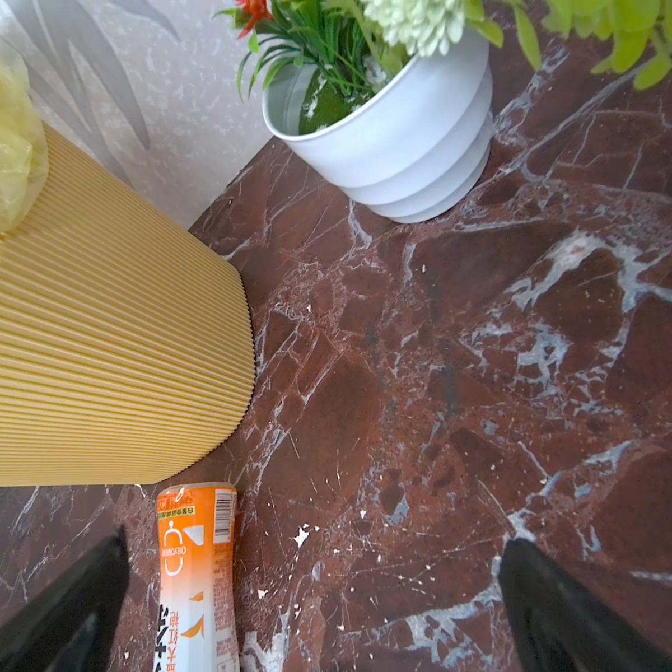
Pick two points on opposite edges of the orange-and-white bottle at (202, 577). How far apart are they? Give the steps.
True size ≈ 4.8 cm
Endpoints: (160, 577), (232, 577)
Apparent size = 232 - 160 = 72 px
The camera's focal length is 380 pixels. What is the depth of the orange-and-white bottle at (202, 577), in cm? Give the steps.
Distance from the camera = focal length * true size / apparent size = 380 * 4.8 / 72 = 25.3 cm
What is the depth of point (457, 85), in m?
0.189
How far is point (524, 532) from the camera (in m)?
0.186
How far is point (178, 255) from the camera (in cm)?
31.8
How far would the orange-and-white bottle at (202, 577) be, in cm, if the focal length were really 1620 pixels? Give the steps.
Distance from the camera = focal length * true size / apparent size = 1620 * 4.8 / 72 = 108.0 cm
